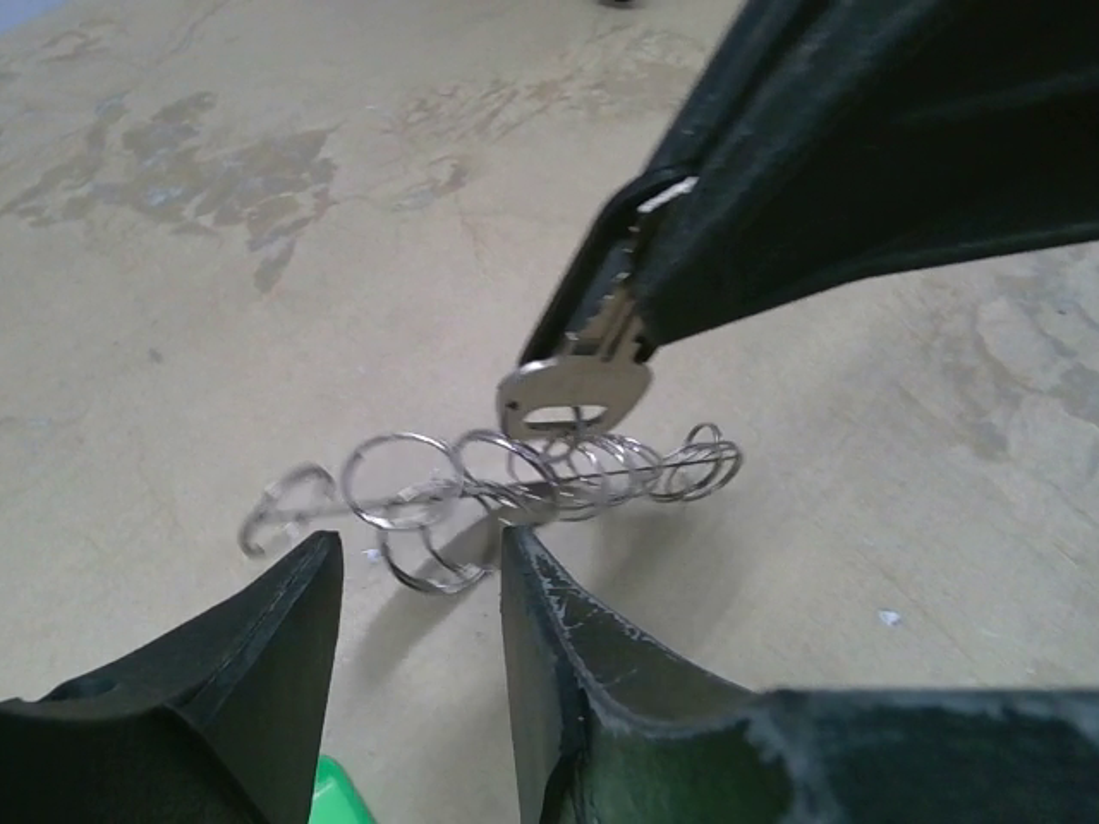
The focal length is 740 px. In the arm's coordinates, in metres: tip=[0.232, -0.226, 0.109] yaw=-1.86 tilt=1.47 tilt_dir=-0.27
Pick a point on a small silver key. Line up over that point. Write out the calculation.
Small silver key: at (569, 395)
Spot straight below the gripper: (469, 687)
Gap right in the image ≈ 0.029 m
Gap up in the image ≈ 0.004 m
Image right, in the arm's axes = (cos(yaw), sin(yaw)) = (cos(-1.86), sin(-1.86)) = (-0.285, -0.958)
Image up, in the arm's axes = (-sin(yaw), cos(yaw)) = (0.958, -0.285)
Move = gap right * image right + gap up * image up = 0.029 * (-0.285, -0.958) + 0.004 * (0.958, -0.285) = (-0.004, -0.029) m
Target = tip + move = (0.232, -0.226) + (-0.004, -0.029) = (0.228, -0.255) m
Distance to move = sqrt((-0.004)^2 + (-0.029)^2) = 0.029 m
Lined up before moving (within 0.02 m)? 0.029 >= 0.02, so no
